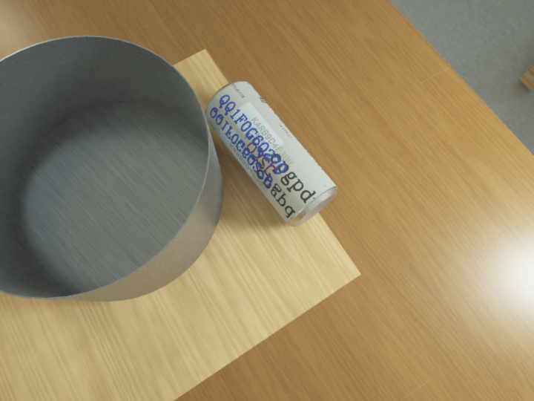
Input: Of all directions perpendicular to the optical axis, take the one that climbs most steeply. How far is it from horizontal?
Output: Approximately 16°
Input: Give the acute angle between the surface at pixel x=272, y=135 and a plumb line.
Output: Approximately 80°
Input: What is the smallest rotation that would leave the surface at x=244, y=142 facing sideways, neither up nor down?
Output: Approximately 50°
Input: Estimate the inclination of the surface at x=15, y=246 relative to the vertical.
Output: Approximately 1°
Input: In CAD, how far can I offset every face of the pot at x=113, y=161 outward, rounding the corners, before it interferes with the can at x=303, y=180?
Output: Approximately 0.6 cm
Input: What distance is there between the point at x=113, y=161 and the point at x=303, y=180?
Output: Approximately 18.7 cm
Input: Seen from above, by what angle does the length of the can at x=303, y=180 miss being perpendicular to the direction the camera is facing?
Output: Approximately 53°
